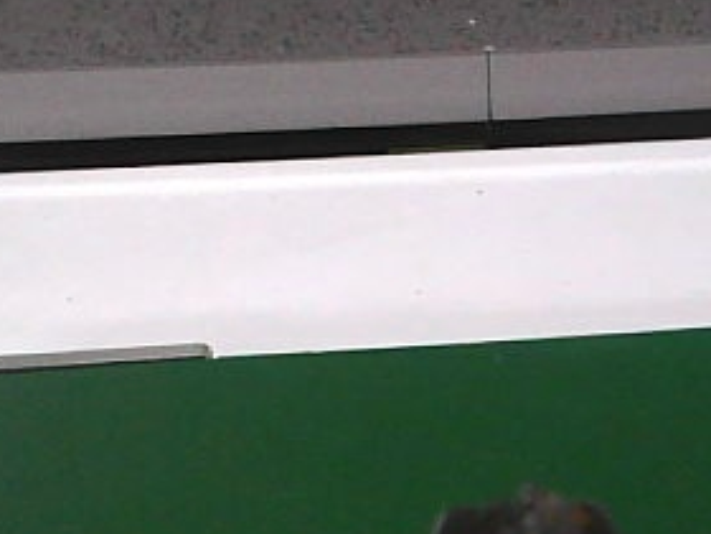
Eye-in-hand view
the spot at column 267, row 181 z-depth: 55 cm
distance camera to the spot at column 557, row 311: 48 cm
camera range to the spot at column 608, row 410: 37 cm
